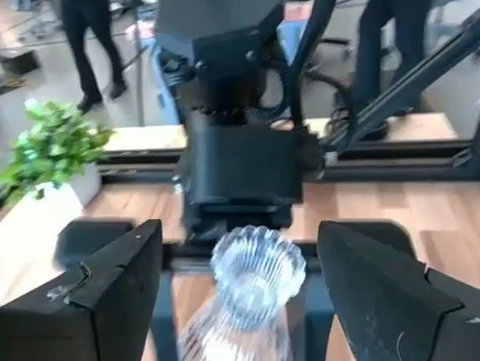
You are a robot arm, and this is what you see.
The holder at (256, 272) sits 0.056 m from the gripper's fingertips.
